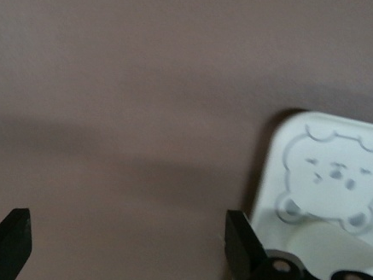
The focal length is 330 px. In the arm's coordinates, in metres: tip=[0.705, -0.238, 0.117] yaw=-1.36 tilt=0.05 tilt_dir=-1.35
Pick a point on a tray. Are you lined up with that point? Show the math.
Tray: at (334, 176)
Spot straight below the gripper: (129, 163)
Offset right in the picture ≈ 0.182 m
Offset up in the picture ≈ -0.019 m
Picture right, in the arm's axes = (cos(yaw), sin(yaw)) = (cos(-1.36), sin(-1.36)) = (0.209, -0.978)
Picture up, in the arm's axes = (-sin(yaw), cos(yaw)) = (0.978, 0.209)
Move = offset right × picture right + offset up × picture up = 0.182 × (0.209, -0.978) + (-0.019) × (0.978, 0.209) = (0.019, -0.182) m
Goal = tip + move = (0.705, -0.238) + (0.019, -0.182) = (0.724, -0.420) m
Distance to move = √(0.019² + (-0.182)²) = 0.183 m
Lined up (within 0.02 m)? 0.183 ≥ 0.02, so no
